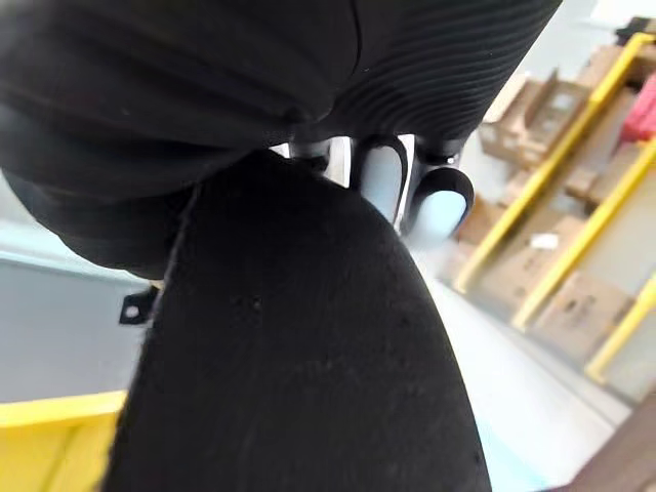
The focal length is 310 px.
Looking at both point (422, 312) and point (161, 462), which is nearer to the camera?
point (161, 462)

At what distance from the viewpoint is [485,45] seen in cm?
7.2

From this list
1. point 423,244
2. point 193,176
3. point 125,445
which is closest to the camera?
point 125,445

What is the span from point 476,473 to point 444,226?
9.2 cm

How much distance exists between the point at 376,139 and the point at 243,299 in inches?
2.66

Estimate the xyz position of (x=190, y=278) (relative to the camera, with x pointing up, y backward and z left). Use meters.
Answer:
(-0.003, -0.055, 0.023)

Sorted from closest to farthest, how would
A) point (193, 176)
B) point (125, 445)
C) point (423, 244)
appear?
point (125, 445) < point (193, 176) < point (423, 244)

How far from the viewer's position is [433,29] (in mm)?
66

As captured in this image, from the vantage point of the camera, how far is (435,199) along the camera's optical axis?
116 millimetres

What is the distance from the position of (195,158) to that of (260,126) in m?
0.015

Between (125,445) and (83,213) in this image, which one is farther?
(83,213)

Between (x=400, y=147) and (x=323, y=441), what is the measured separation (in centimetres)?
8.5

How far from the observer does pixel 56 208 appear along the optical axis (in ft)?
0.212

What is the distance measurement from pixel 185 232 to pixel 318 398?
0.039 m

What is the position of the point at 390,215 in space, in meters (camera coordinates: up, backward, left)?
(0.016, -0.114, -0.026)

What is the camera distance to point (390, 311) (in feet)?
0.206

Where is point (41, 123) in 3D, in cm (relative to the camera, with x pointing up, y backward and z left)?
(2.2, -4.9, 4.4)

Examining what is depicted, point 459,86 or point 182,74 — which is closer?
point 182,74

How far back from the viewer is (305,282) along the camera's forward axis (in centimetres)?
6.1

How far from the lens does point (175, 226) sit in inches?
2.81

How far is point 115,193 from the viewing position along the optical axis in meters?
0.058

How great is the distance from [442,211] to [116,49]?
4.25 inches

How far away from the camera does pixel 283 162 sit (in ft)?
0.260
